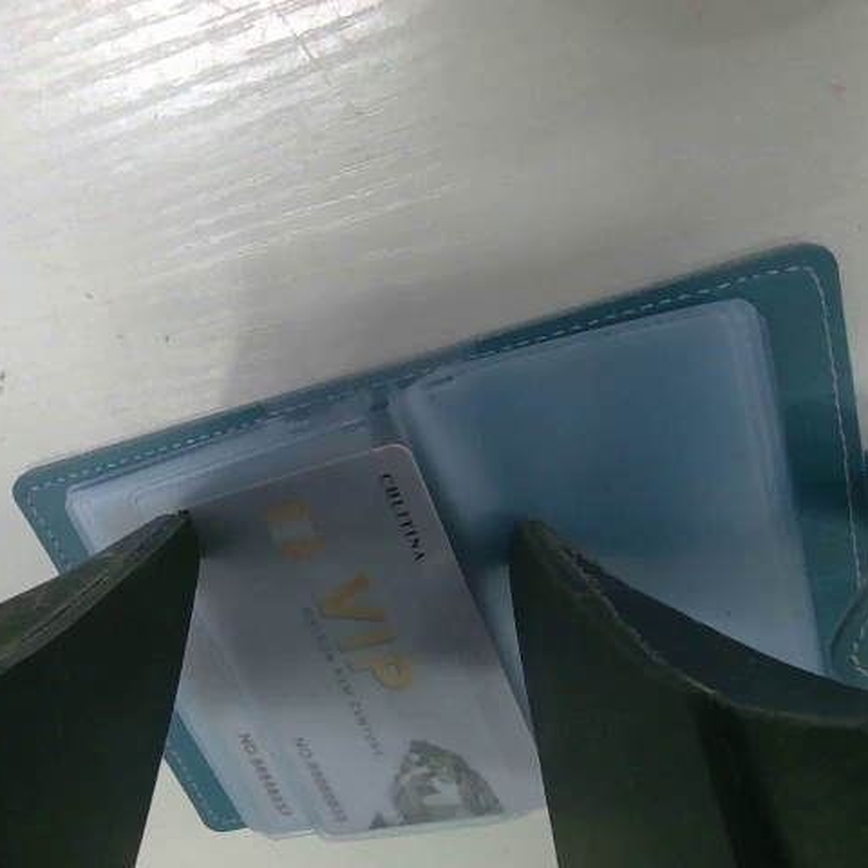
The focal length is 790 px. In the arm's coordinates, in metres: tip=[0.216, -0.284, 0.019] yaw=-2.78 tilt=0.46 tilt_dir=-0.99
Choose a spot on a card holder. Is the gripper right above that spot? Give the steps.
Card holder: at (642, 424)
Spot straight below the gripper: (354, 530)
Error right in the image ~ 0.052 m
Error up in the image ~ 0.023 m
Image right, in the arm's axes = (cos(yaw), sin(yaw)) = (cos(-2.78), sin(-2.78)) = (-0.935, -0.354)
Image up, in the arm's axes = (-sin(yaw), cos(yaw)) = (0.354, -0.935)
Move = error right * image right + error up * image up = 0.052 * (-0.935, -0.354) + 0.023 * (0.354, -0.935) = (-0.040, -0.040) m
New position = tip + move = (0.216, -0.284) + (-0.040, -0.040) = (0.176, -0.324) m
Distance to move = sqrt((-0.040)**2 + (-0.040)**2) = 0.057 m
Lined up (within 0.02 m)? 0.057 >= 0.02, so no
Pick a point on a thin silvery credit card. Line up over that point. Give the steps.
Thin silvery credit card: at (339, 624)
Spot straight below the gripper: (354, 530)
Error right in the image ~ -0.002 m
Error up in the image ~ -0.020 m
Image right, in the arm's axes = (cos(yaw), sin(yaw)) = (cos(-2.78), sin(-2.78)) = (-0.935, -0.354)
Image up, in the arm's axes = (-sin(yaw), cos(yaw)) = (0.354, -0.935)
Move = error right * image right + error up * image up = -0.002 * (-0.935, -0.354) + (-0.020) * (0.354, -0.935) = (-0.005, 0.019) m
New position = tip + move = (0.216, -0.284) + (-0.005, 0.019) = (0.211, -0.265) m
Distance to move = sqrt((-0.005)**2 + 0.019**2) = 0.01965 m
Lined up already (within 0.02 m)? 0.01965 < 0.02, so yes
